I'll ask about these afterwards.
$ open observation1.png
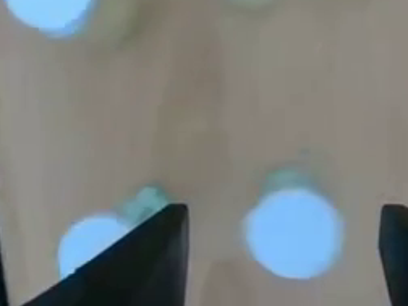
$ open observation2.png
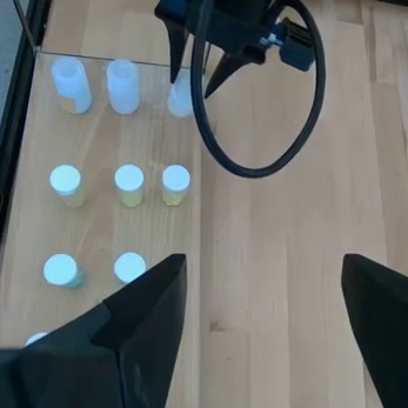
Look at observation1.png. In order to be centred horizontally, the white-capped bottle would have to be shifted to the left.
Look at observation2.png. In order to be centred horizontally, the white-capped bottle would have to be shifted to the right.
